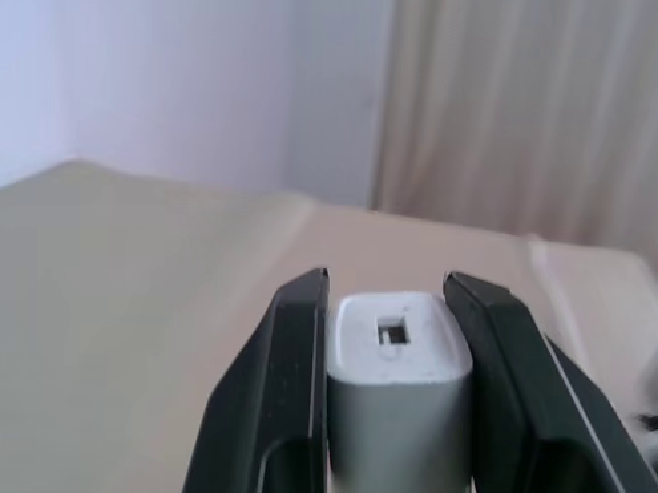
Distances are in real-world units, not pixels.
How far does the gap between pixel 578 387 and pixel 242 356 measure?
0.142ft

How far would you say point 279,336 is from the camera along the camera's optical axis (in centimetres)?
7.2

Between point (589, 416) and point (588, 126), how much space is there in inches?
51.38

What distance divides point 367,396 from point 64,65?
2.823ft

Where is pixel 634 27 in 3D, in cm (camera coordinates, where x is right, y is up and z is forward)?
(65.8, 47.3, 110.5)

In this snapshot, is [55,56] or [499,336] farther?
[55,56]

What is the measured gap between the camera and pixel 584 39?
114.3cm

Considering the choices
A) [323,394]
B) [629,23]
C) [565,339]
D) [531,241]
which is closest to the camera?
[323,394]

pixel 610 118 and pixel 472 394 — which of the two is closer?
pixel 472 394

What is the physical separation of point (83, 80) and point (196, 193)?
0.857 feet

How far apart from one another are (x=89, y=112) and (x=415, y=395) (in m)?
0.883

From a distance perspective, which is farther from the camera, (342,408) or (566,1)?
(566,1)

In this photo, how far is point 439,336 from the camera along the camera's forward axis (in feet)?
0.259

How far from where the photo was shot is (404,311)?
0.279 ft

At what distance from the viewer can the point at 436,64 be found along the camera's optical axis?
1.261 m

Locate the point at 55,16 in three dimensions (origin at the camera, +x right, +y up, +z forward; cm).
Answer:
(-39.3, 33.2, 74.9)

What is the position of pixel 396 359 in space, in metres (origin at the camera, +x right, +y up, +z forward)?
(0.010, -0.016, 0.074)

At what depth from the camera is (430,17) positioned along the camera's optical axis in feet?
4.033

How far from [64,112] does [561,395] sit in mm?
876

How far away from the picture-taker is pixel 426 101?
130.4cm

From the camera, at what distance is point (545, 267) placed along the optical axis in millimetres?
633

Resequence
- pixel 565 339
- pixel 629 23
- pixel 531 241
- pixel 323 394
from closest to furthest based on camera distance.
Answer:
1. pixel 323 394
2. pixel 565 339
3. pixel 531 241
4. pixel 629 23

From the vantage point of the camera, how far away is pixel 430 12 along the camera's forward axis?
1.226 meters
